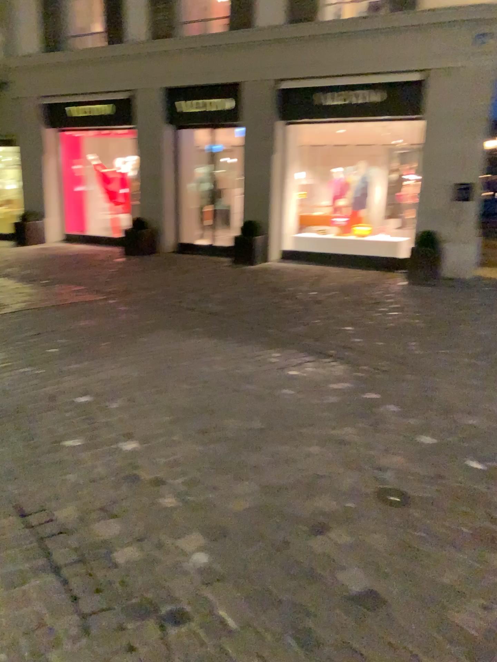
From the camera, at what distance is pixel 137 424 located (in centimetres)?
307

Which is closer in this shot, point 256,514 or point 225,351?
point 256,514

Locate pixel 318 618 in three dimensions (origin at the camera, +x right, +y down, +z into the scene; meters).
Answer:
(0.22, 0.91, 1.70)

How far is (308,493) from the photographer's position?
2377 mm

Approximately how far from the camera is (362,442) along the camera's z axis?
2896 mm

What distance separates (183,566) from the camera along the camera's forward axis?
1.92 metres

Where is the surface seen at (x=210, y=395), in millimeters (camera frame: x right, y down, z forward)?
(-241, 459, 3488)

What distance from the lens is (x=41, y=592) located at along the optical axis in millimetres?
1802

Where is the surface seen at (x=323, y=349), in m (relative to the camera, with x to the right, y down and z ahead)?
(0.64, 0.21, 4.61)

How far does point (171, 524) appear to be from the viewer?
7.08 ft

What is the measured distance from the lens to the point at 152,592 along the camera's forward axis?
1813 millimetres

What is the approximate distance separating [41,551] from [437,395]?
2.58m

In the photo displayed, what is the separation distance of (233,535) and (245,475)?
45 centimetres

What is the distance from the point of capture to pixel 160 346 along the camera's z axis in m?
4.55

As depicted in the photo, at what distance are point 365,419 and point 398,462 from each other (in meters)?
0.54

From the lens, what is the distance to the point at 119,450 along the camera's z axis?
2.77 m

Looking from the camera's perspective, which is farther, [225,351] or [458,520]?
[225,351]

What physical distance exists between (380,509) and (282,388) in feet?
4.83

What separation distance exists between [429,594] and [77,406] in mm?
2258

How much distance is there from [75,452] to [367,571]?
155 cm
